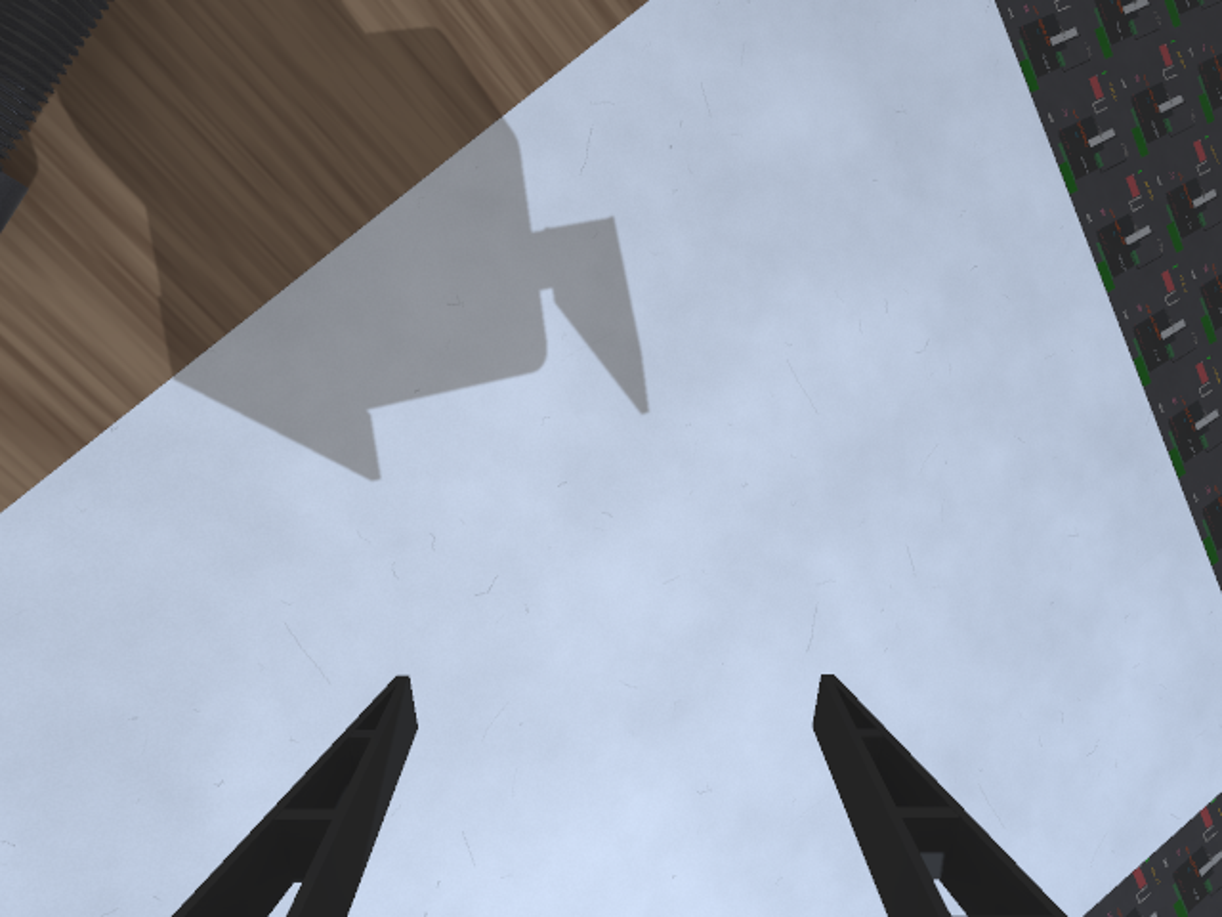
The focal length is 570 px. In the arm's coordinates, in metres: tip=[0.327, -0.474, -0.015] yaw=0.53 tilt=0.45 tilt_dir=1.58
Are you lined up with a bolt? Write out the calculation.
Bolt: at (31, 67)
Spot straight below the gripper: (566, 618)
Error right in the image ≈ -0.146 m
Error up in the image ≈ 0.162 m
Image right, in the arm's axes = (cos(yaw), sin(yaw)) = (cos(0.53), sin(0.53)) = (0.863, 0.506)
Image up, in the arm's axes = (-sin(yaw), cos(yaw)) = (-0.506, 0.863)
Move = error right * image right + error up * image up = -0.146 * (0.863, 0.506) + 0.162 * (-0.506, 0.863) = (-0.208, 0.066) m
New position = tip + move = (0.327, -0.474) + (-0.208, 0.066) = (0.119, -0.408) m
Length of the move = sqrt((-0.208)^2 + 0.066^2) = 0.218 m
Lined up (within 0.02 m)? 0.218 >= 0.02, so no
